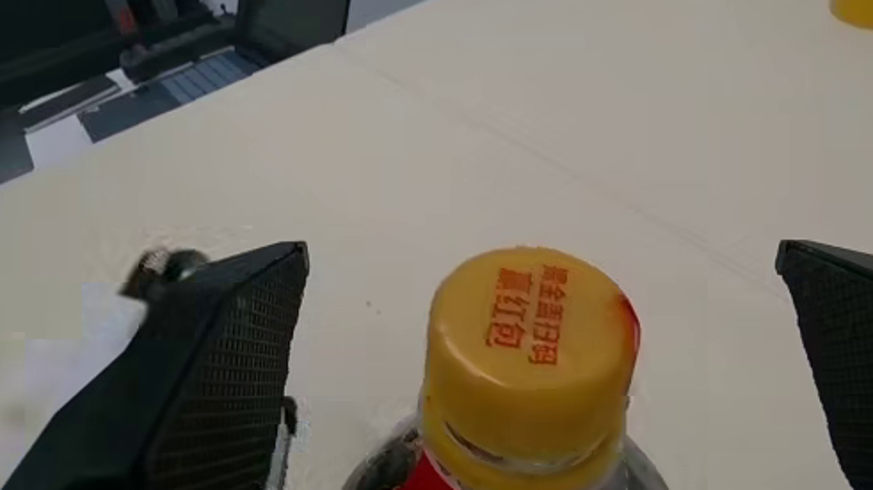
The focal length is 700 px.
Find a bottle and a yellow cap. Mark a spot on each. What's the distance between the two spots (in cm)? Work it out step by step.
Bottle: pixel (512, 455), depth ≈ 8.2 cm
Yellow cap: pixel (534, 331), depth ≈ 8.4 cm
Gap in the image plane ≈ 1.5 cm
Depth gap = 8.4 − 8.2 = 0.2 cm
Total distance = √(gap in the image plane² + depth gap²) = √(1.5² + 0.2²) = 1.5 cm
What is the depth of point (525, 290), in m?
0.089
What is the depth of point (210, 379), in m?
0.069
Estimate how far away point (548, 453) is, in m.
0.081
